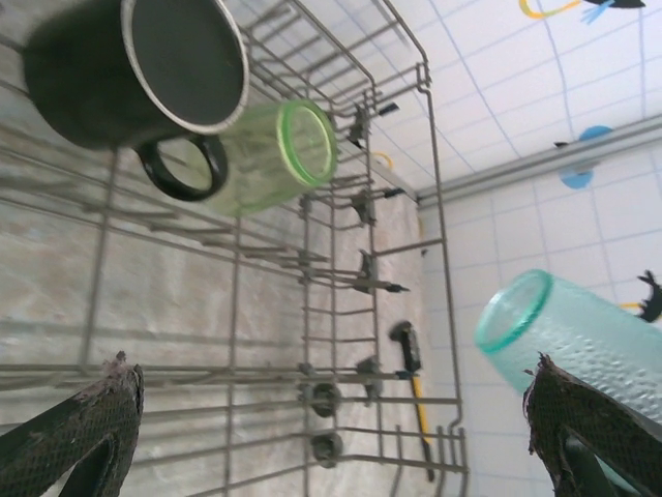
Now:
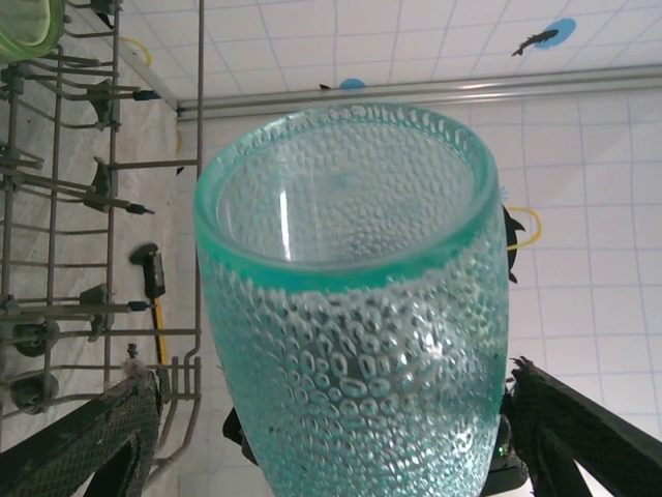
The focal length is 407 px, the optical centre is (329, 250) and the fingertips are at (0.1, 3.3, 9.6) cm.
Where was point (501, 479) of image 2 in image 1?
out of view
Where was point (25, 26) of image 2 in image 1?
[317, 164]
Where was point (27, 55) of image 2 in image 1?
[318, 183]
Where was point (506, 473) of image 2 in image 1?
out of view
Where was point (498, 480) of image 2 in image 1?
out of view
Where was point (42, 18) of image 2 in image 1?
[326, 155]
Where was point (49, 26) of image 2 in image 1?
[330, 160]
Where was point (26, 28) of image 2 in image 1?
[318, 165]
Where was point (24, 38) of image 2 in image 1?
[317, 173]
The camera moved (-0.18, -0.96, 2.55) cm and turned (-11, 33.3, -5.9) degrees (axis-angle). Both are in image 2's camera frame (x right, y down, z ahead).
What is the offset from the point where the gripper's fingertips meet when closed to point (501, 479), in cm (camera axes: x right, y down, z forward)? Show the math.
Same point in image 1: out of view, so can't triangulate
Depth ≈ 24.8 cm
Right of the camera ≈ 10.6 cm
Down from the camera ≈ 14.2 cm
From the fingertips = (right, down, depth) − fingertips = (10.6, 14.2, 24.8) − (0.1, 3.3, 9.6) = (10.5, 10.9, 15.2) cm
Between the fingers? no
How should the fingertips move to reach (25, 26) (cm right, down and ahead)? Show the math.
Same point in image 1: (317, 164)
Lens distortion: small, but the parallax is too slight for a reliable depth
Depth ≈ 20.9 cm
Right of the camera ≈ -15.8 cm
Down from the camera ≈ -11.6 cm
From the fingertips = (right, down, depth) − fingertips = (-15.8, -11.6, 20.9) − (0.1, 3.3, 9.6) = (-15.9, -14.9, 11.3) cm
Between the fingers? no
